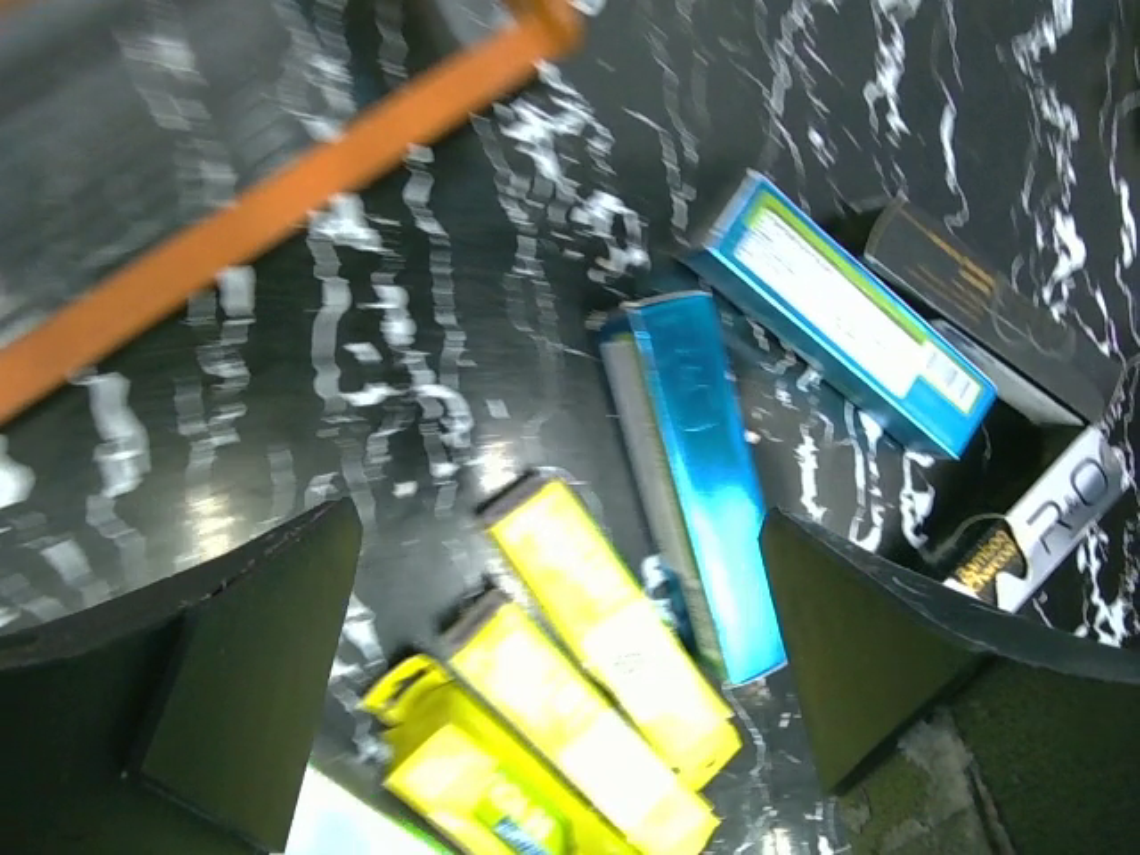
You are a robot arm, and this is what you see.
Set the gripper width for the blue carton near <766, 257>: how wide is it?
A: 53 millimeters
B: 29 millimeters
Answer: A
Depth to the blue carton near <766, 257>, please.
A: 179 millimeters
B: 94 millimeters
C: 50 millimeters
D: 339 millimeters
Answer: D
